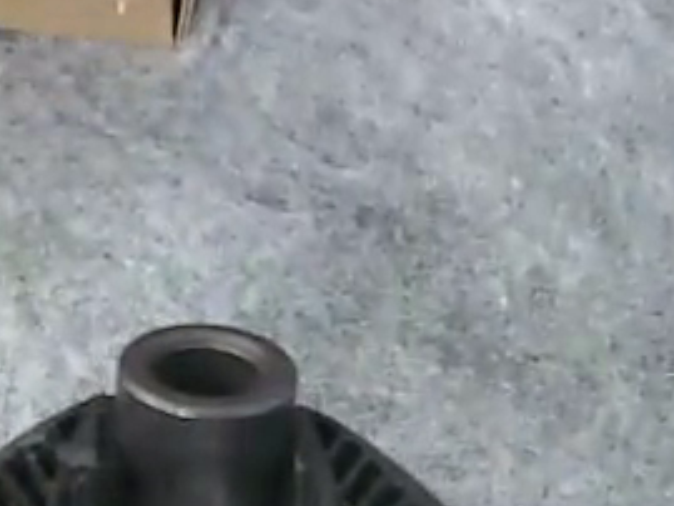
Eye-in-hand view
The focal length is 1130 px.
Operator: Give me the range from the camera to point <532, 16>.
Robot: About 18.0 cm from the camera.
Operator: dist point <532, 16> to point <299, 108>?
Robot: 4.0 cm or so.
Operator: What's the distance to point <397, 387> from the camera position?
Robot: It's roughly 17.2 cm from the lens.
Operator: distance camera point <299, 108>
Robot: Point <299, 108> sits about 17.4 cm away.
